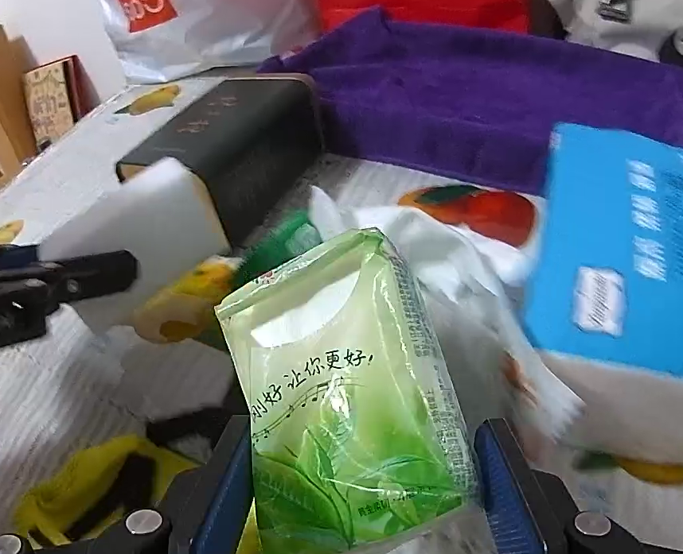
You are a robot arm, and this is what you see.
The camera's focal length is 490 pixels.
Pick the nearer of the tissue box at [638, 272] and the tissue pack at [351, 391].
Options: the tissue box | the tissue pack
the tissue pack
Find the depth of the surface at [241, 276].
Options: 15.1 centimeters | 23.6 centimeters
23.6 centimeters
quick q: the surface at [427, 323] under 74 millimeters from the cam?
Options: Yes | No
No
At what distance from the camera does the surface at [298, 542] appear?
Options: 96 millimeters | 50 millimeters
96 millimeters
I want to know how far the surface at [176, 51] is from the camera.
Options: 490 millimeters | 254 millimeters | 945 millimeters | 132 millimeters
490 millimeters
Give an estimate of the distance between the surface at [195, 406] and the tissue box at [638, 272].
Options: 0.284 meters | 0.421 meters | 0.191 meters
0.191 meters
